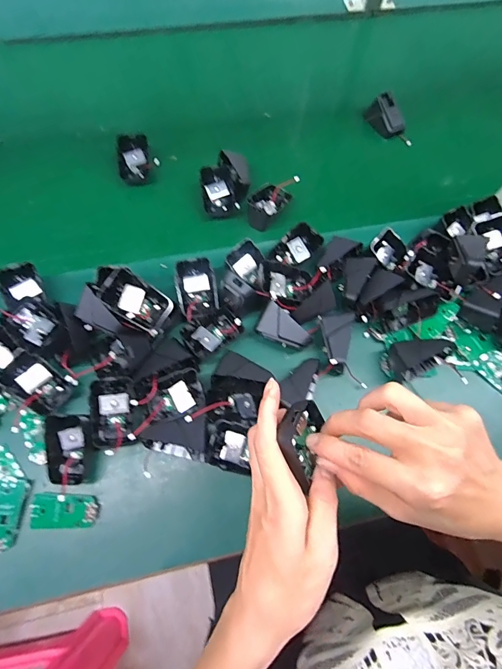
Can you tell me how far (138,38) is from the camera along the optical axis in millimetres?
546

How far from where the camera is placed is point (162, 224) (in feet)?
2.009

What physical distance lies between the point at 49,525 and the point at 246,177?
47.1cm

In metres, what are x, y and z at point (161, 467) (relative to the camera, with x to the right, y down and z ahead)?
(-0.094, 0.138, 0.391)

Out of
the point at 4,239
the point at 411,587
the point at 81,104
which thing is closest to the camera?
the point at 411,587

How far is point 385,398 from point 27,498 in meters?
0.362

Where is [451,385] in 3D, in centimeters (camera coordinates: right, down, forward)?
(23.5, 5.9, 43.8)

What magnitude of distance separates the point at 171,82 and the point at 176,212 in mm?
209

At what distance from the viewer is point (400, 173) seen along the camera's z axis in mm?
1027

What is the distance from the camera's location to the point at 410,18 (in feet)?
2.545

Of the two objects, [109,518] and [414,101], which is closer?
[109,518]

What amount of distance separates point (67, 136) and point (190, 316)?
39.3 cm

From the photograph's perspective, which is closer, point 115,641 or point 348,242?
point 348,242

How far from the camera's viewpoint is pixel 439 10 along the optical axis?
2.438 ft

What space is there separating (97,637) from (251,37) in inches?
51.61

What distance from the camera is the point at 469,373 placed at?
44.4 centimetres

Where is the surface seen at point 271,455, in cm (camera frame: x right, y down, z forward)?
(1.3, 7.7, 24.2)

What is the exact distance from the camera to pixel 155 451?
39.4cm

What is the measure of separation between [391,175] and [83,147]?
0.837m

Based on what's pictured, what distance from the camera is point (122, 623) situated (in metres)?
0.954

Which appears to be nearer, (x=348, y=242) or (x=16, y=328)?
(x=16, y=328)

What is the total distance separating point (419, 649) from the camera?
9.95 inches

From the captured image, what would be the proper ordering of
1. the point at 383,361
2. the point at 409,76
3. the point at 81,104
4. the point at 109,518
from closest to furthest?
1. the point at 109,518
2. the point at 383,361
3. the point at 81,104
4. the point at 409,76
